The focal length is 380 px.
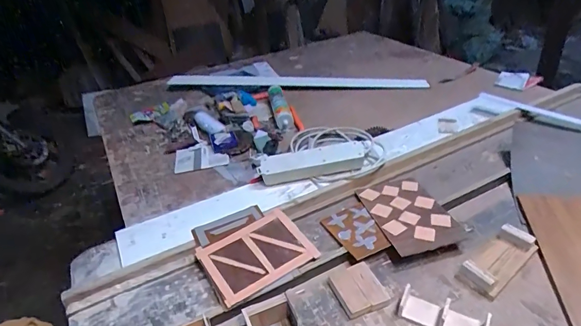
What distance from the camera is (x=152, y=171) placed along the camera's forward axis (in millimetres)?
931

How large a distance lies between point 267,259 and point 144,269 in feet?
0.680

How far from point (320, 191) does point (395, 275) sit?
217 mm

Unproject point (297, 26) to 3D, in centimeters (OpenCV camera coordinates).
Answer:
(4.5, -82.2, 231.5)

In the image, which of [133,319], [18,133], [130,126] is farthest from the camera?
[18,133]

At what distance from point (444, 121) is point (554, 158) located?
10.96 inches

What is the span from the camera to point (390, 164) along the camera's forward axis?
0.824 meters

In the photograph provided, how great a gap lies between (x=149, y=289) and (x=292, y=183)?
0.361 meters

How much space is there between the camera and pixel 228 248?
2.157 ft

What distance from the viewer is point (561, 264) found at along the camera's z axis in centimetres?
61.3

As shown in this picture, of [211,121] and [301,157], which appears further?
[211,121]

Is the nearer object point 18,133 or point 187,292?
point 187,292

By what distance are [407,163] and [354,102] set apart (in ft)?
1.606

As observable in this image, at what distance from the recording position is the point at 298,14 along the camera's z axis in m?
2.305

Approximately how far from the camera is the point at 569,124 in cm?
91.8

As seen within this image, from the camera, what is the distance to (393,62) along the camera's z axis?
1556 millimetres

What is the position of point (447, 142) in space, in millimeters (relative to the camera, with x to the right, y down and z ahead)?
(360, -47, 877)

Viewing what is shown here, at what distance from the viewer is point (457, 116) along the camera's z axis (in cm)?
102.1

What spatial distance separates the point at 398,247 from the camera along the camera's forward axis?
0.637m

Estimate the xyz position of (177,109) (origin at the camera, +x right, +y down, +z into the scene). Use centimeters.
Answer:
(-35.2, -16.6, 119.4)

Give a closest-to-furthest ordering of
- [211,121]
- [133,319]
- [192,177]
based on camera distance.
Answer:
[133,319], [192,177], [211,121]

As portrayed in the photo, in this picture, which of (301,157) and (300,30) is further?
(300,30)

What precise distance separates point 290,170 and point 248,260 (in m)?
0.251
